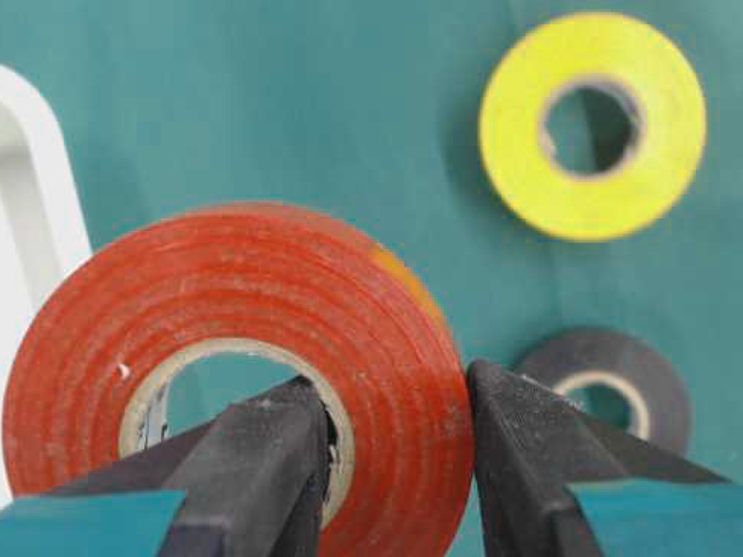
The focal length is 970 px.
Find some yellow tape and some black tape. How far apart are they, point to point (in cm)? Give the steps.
Yellow tape: pixel (608, 52), depth: about 32.2 cm
Black tape: pixel (584, 349), depth: about 33.5 cm
Difference in the image plane: about 9.9 cm
Depth difference = 33.5 - 32.2 = 1.3 cm
Distance = sqrt(difference in the image plane^2 + depth difference^2) = sqrt(9.9^2 + 1.3^2) = 10.0 cm
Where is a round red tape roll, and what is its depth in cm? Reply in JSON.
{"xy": [284, 276], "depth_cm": 13.4}
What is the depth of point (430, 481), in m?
0.144
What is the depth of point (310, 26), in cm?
34.3
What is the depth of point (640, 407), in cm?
33.6
